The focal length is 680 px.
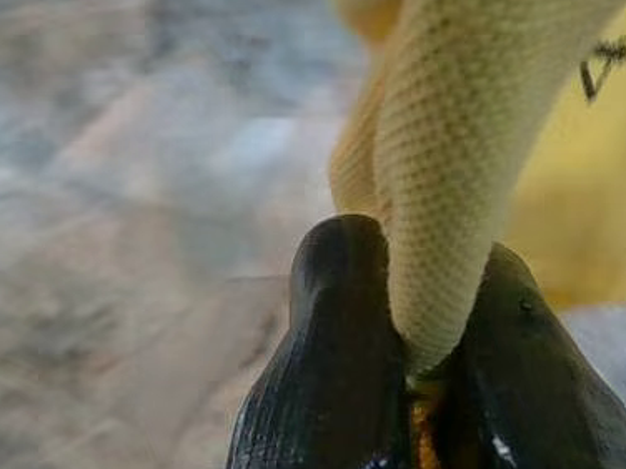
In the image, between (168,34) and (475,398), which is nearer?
(475,398)

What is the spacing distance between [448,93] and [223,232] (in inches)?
35.13

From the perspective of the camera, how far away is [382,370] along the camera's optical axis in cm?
6.0

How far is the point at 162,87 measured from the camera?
3.412ft

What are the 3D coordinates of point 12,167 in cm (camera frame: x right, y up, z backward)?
(-48.1, 10.9, -111.2)

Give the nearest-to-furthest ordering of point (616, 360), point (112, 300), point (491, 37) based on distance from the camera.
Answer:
point (491, 37) < point (616, 360) < point (112, 300)

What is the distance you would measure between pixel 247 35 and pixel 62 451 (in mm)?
647

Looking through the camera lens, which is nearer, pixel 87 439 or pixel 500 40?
pixel 500 40

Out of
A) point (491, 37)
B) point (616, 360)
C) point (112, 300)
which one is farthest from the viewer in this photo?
point (112, 300)

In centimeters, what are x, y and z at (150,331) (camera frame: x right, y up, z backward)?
(-22.2, -13.4, -94.7)

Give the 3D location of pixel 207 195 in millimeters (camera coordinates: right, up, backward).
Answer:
(-148, 55, -961)

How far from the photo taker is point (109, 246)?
1.002 meters

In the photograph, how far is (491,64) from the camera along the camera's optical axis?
0.055 metres

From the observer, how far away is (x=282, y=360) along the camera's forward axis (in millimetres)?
65

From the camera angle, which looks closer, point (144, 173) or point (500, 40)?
point (500, 40)

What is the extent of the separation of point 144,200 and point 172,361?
0.241 m

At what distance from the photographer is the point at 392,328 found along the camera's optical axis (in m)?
0.065

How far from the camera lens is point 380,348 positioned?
6.2 centimetres

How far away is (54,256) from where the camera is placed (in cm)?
103.4

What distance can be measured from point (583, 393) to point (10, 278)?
1.107m

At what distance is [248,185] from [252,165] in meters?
0.029

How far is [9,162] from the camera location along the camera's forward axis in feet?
3.672

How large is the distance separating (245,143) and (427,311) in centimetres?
91.1
